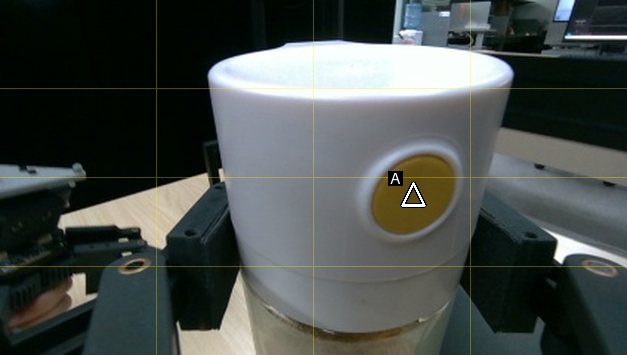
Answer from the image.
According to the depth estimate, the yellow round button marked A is 50 millimetres from the camera.
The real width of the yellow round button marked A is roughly 14 millimetres.
